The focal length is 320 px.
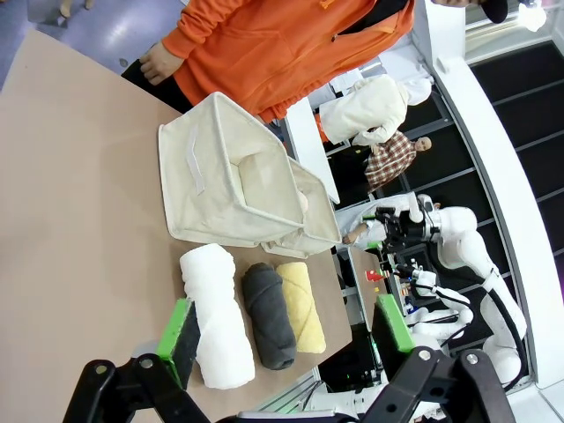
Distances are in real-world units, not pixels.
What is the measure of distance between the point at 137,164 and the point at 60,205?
17.2cm

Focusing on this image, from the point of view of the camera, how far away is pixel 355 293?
7.098ft

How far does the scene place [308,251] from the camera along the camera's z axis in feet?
2.925

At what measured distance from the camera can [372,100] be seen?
1.970m

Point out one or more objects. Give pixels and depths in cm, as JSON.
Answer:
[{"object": "white towel", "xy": [216, 318], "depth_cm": 43.1}]

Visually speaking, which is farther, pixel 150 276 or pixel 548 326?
pixel 548 326

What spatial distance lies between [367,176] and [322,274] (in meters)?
2.480

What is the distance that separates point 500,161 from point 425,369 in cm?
460.4

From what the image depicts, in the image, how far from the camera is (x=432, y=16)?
2823 millimetres

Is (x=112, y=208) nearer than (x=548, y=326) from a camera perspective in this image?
Yes

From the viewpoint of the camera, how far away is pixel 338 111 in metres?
2.111

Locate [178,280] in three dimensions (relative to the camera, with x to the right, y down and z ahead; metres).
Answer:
(-0.161, 0.100, 0.477)

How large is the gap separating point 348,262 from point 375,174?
1.434 metres

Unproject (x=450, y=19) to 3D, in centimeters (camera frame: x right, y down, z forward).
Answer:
(200.9, -233.5, 290.1)

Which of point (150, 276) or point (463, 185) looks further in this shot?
point (463, 185)

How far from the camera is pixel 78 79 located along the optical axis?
15.62 inches

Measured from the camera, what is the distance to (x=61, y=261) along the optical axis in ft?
0.999

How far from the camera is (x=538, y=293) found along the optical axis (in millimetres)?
3081
